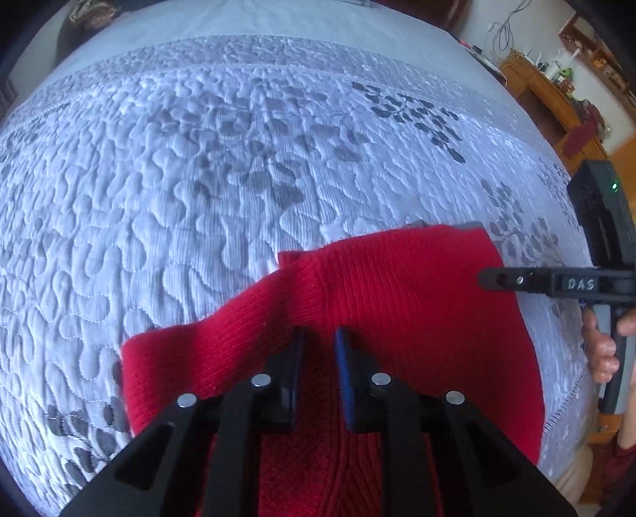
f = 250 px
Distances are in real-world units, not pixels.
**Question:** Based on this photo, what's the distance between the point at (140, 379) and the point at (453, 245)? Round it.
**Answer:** roughly 22 cm

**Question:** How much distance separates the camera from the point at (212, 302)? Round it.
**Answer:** roughly 13 cm

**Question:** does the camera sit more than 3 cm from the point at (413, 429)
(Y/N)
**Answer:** Y

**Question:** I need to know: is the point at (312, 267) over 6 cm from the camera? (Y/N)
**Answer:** Y

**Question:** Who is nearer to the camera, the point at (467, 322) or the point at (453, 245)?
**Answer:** the point at (467, 322)

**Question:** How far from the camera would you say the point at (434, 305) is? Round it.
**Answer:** roughly 14 cm

